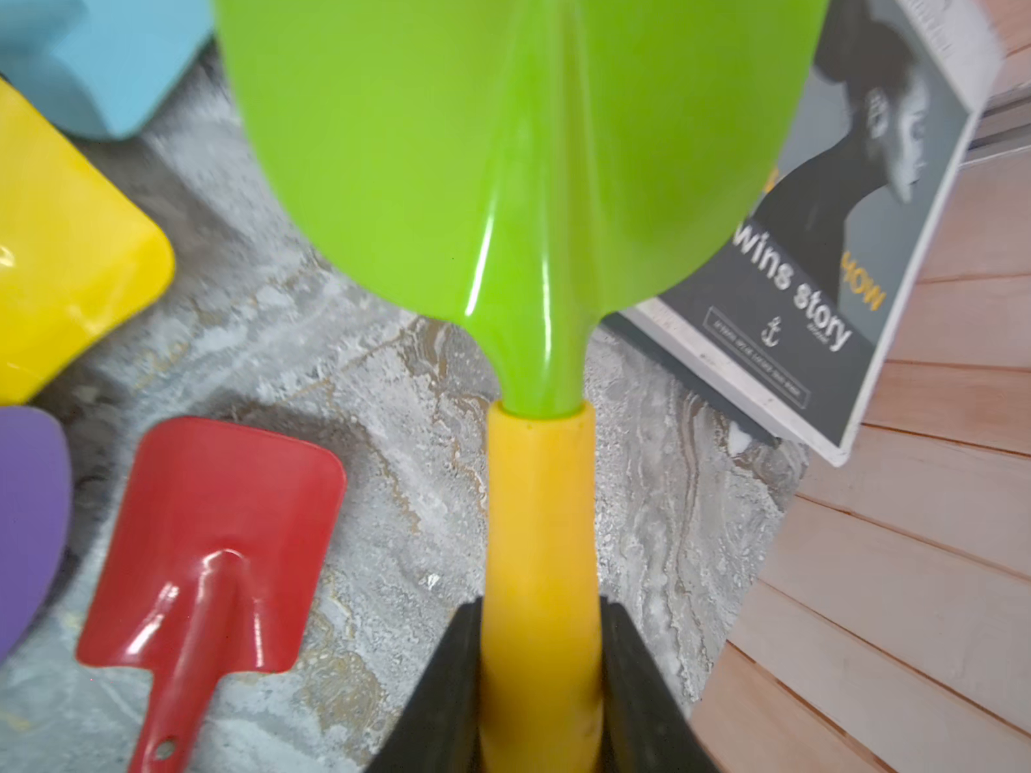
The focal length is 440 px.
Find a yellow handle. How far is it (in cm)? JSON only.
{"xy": [541, 684], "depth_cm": 6.4}
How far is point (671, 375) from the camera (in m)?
0.246
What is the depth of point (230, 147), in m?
0.157
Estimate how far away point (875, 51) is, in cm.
23.1
